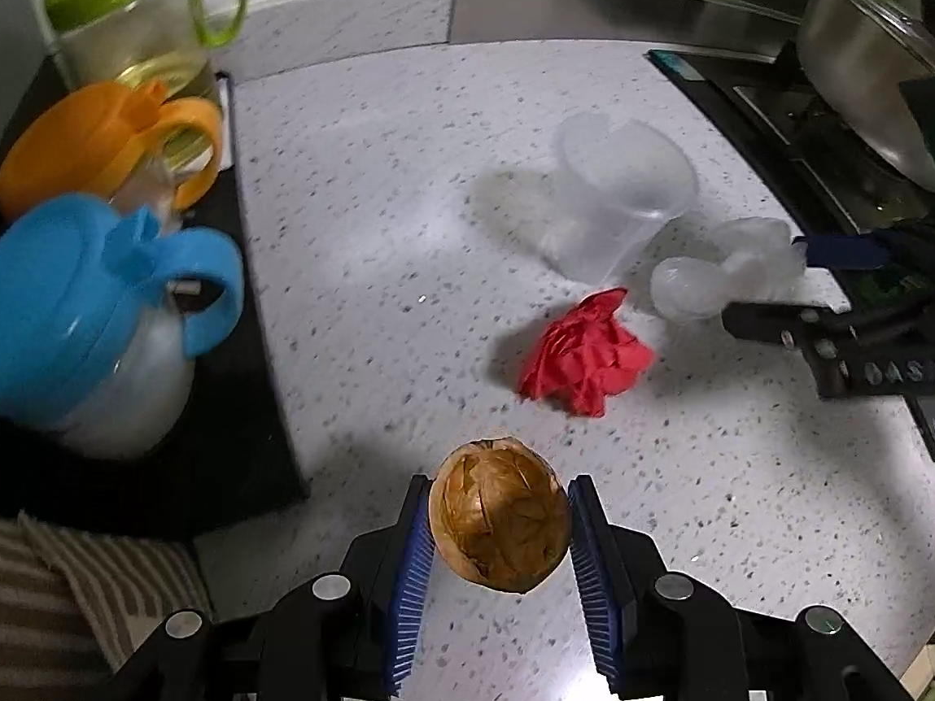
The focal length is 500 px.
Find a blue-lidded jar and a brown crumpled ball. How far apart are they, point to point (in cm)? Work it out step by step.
Blue-lidded jar: at (89, 324), depth: about 11.3 cm
Brown crumpled ball: at (500, 524), depth: about 11.1 cm
Difference in the image plane: about 13.3 cm
Depth difference = 11.3 - 11.1 = 0.2 cm
Total distance = sqrt(difference in the image plane^2 + depth difference^2) = sqrt(13.3^2 + 0.2^2) = 13.3 cm
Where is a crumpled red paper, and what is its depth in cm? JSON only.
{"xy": [582, 361], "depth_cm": 19.1}
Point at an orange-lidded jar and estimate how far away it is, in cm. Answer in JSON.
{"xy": [106, 154], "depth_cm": 14.0}
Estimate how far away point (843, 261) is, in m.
0.218
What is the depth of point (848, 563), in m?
0.208
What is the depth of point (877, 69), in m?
0.223
